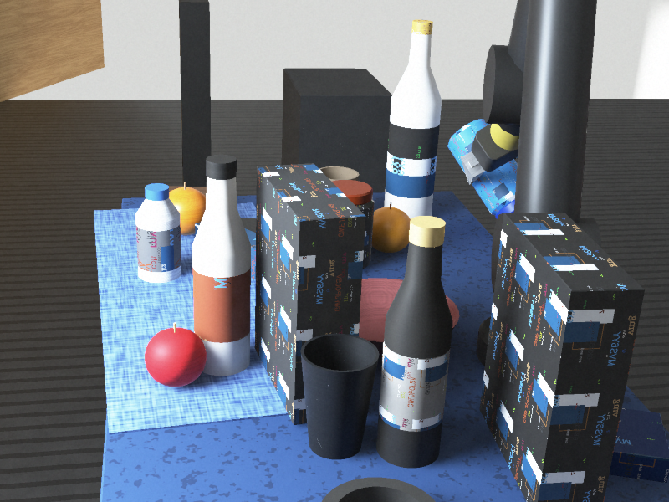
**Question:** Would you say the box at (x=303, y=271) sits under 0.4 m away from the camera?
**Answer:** Nope

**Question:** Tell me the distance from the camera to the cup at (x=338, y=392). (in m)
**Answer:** About 0.810 m.

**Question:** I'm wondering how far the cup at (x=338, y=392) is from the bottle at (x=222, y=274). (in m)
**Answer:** Close to 0.194 m.

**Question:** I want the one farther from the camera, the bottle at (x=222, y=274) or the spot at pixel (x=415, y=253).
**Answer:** It's the bottle at (x=222, y=274).

